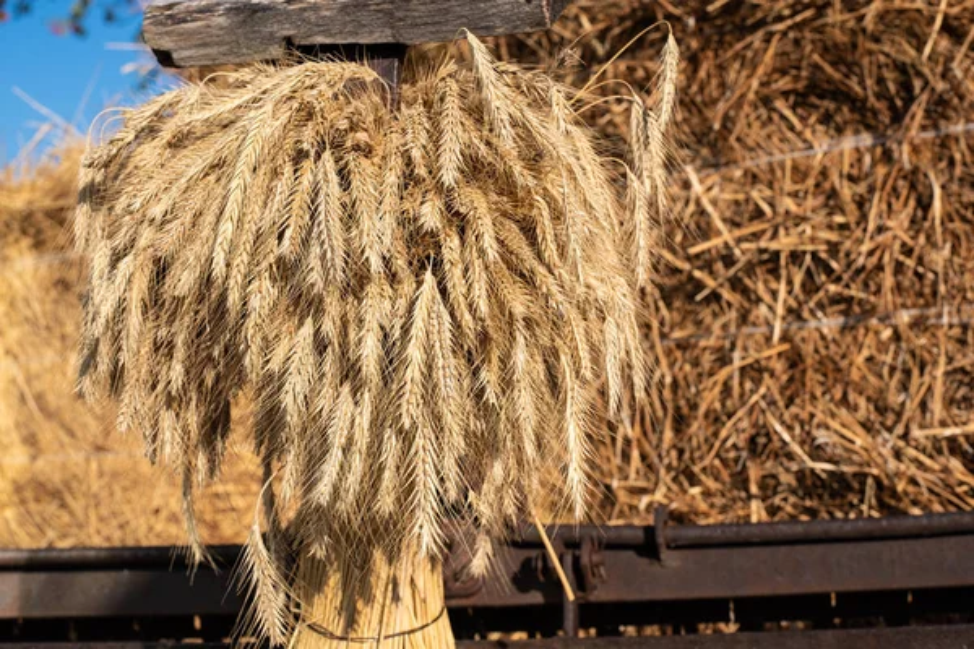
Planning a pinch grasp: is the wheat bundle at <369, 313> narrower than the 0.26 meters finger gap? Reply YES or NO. NO
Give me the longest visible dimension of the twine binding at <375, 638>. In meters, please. approximately 0.11 meters
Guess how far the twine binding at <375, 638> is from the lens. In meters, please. approximately 1.39 meters
